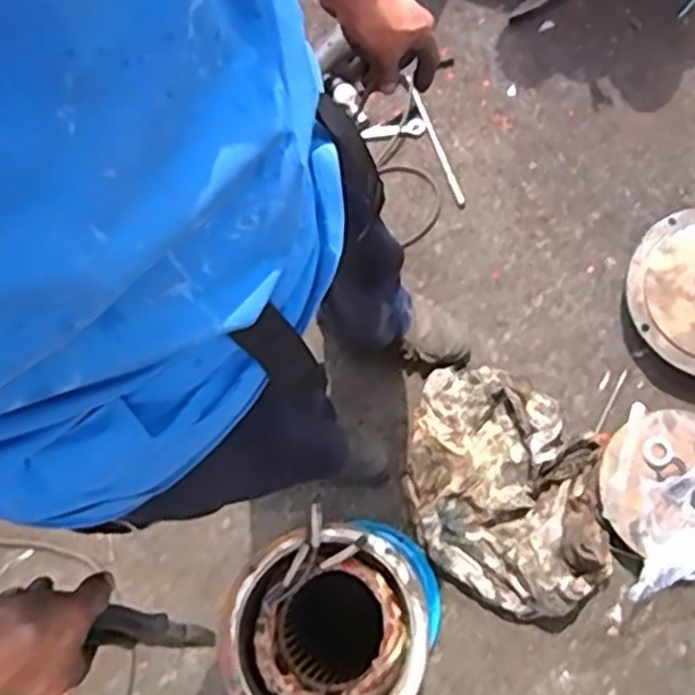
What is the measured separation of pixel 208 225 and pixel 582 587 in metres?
1.055

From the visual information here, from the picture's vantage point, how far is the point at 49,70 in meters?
0.265

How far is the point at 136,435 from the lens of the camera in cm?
47.1

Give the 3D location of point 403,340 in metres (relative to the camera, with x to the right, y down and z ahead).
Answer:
(0.100, -0.017, 1.330)

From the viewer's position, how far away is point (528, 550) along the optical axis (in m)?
1.240

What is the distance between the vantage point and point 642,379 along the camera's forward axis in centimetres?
129.0

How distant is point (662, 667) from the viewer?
1211 millimetres

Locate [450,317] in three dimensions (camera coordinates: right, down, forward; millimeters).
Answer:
(185, -56, 1360)

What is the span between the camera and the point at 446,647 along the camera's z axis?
49.93 inches

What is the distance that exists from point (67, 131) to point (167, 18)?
0.208 ft

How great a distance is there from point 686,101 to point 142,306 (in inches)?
52.25

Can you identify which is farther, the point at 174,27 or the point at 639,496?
the point at 639,496

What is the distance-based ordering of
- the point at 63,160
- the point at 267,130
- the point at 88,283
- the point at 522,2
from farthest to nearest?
the point at 522,2, the point at 267,130, the point at 88,283, the point at 63,160

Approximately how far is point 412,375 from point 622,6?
2.852 ft

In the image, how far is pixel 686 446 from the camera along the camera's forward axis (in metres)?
1.208

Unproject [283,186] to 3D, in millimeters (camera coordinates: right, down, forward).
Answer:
(-32, -83, 394)

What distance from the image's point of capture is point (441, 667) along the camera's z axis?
1266 mm

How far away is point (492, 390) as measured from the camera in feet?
4.326

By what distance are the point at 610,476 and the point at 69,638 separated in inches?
34.79

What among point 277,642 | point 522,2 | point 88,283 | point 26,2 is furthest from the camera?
point 522,2

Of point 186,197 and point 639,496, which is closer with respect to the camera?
point 186,197

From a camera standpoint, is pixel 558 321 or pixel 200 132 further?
pixel 558 321

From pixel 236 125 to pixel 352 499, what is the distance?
1030mm
